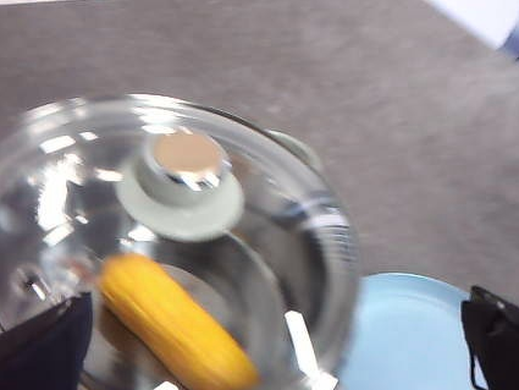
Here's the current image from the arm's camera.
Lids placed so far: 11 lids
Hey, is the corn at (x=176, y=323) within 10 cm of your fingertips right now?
No

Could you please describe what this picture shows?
A clear lid with a round knob is seen close up over a yellow ear of corn in a pot, with a light blue plate beside it on a grey surface.

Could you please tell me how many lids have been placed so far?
11 lids.

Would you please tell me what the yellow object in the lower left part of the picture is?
It looks like an ear of corn.

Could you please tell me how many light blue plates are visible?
One light blue plate.

